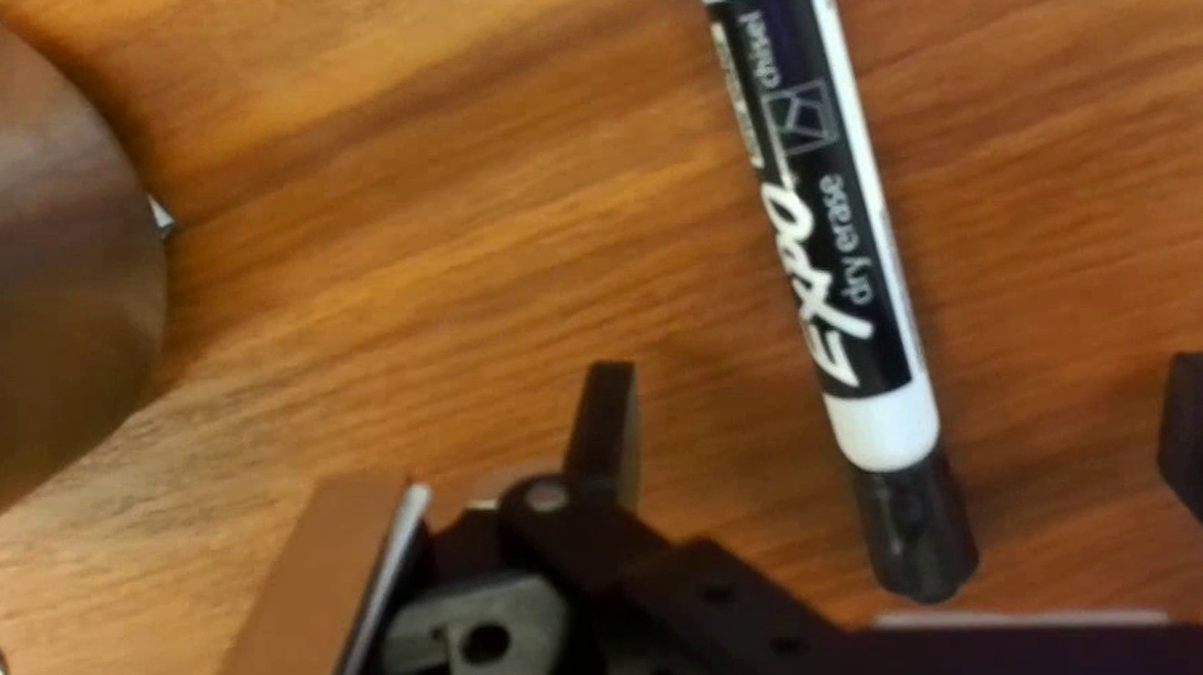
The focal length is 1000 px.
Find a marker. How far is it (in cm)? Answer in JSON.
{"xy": [801, 131], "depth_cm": 14.9}
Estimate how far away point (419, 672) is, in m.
0.10
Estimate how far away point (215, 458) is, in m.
0.20
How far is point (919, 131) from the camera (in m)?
0.16
